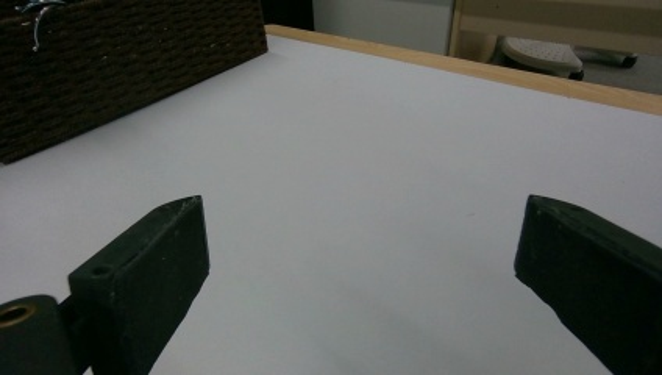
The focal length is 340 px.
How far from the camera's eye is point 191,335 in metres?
0.194

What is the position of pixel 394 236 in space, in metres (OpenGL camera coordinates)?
(0.044, -0.034, -0.235)

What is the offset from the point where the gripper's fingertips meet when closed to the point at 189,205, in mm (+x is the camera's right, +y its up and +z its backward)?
(-45, 2, 26)

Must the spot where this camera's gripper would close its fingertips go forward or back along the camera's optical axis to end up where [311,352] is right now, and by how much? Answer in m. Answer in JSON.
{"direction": "forward", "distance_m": 0.068}

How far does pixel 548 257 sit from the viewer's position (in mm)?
78

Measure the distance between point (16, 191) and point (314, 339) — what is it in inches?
12.64

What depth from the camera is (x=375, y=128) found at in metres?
0.341

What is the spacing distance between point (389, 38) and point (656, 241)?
1.540 m

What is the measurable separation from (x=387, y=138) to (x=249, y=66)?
10.95 inches

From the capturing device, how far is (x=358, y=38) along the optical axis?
1.682 metres

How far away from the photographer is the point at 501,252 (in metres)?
0.217

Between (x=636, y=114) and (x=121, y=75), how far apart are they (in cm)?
53.9

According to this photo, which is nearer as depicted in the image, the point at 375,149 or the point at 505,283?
the point at 505,283

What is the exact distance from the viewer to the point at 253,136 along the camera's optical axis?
13.84 inches

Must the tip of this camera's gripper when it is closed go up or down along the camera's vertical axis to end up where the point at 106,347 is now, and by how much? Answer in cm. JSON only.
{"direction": "down", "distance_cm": 2.3}

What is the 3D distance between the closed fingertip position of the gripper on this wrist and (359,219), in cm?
13.9

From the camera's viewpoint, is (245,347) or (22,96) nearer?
(245,347)

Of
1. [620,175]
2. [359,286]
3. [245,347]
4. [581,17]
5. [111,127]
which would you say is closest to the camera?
[245,347]

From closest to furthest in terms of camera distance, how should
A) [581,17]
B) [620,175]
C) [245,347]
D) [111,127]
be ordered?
[245,347]
[620,175]
[111,127]
[581,17]

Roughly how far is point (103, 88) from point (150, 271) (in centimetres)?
39.9

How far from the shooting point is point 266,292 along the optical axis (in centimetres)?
21.0

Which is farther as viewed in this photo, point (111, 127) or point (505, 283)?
point (111, 127)

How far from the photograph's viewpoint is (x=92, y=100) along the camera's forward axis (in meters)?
0.375

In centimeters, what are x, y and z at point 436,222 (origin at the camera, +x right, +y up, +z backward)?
(7.5, -2.5, -24.2)

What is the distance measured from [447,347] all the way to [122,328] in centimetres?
16.2

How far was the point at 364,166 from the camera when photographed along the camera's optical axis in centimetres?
29.8

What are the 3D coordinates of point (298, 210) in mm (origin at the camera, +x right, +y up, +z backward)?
(-24, -18, -264)
